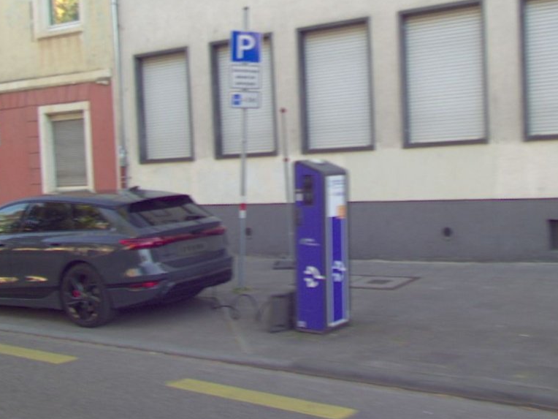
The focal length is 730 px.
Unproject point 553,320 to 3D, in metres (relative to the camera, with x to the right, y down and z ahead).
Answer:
(2.72, 1.07, 7.22)

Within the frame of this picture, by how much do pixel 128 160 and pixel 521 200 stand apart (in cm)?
747

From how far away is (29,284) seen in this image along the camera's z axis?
340 inches

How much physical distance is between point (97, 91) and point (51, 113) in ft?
4.44

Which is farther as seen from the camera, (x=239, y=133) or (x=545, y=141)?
(x=239, y=133)

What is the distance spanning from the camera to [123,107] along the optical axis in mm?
14161

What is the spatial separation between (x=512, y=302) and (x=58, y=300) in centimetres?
520

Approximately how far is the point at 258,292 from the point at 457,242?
3.12 m

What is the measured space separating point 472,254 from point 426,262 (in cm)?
70

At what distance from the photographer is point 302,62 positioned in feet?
39.6

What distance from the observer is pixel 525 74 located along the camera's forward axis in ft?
33.5

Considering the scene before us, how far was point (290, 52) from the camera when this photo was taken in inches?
478

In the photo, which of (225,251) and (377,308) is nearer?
(377,308)

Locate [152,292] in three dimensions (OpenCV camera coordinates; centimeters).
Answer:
(-137, 87, 789)

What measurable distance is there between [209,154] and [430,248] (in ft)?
14.4

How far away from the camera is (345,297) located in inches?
288

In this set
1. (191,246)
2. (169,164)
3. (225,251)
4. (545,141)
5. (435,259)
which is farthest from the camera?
(169,164)

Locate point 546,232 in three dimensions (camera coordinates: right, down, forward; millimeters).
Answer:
(3769, 307, 10237)

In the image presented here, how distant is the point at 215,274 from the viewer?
358 inches

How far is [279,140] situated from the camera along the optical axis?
487 inches

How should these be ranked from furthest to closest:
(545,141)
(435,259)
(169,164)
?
(169,164)
(435,259)
(545,141)

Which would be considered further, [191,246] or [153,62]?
[153,62]

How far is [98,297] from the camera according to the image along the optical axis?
27.0ft
